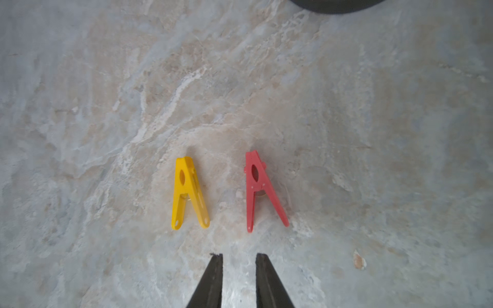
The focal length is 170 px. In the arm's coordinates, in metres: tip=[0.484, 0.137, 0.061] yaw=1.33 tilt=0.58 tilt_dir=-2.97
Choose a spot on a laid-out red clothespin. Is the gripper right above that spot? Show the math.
Laid-out red clothespin: pixel (256, 187)
Going straight down, the gripper lands at: (253, 235)
Gap right in the picture: about 0.004 m
Gap up in the picture: about 0.036 m
Picture right, in the arm's axes = (cos(yaw), sin(yaw)) = (cos(1.33), sin(1.33)) = (0.238, 0.971)
Picture up, in the arm's axes = (-sin(yaw), cos(yaw)) = (-0.971, 0.238)
Move = gap right * picture right + gap up * picture up = 0.004 * (0.238, 0.971) + 0.036 * (-0.971, 0.238) = (-0.034, 0.012) m
Target = tip + move = (0.484, 0.137) + (-0.034, 0.012) = (0.450, 0.149) m
Distance to move = sqrt((-0.034)^2 + 0.012^2) = 0.036 m
Lined up (within 0.02 m)? 0.036 >= 0.02, so no
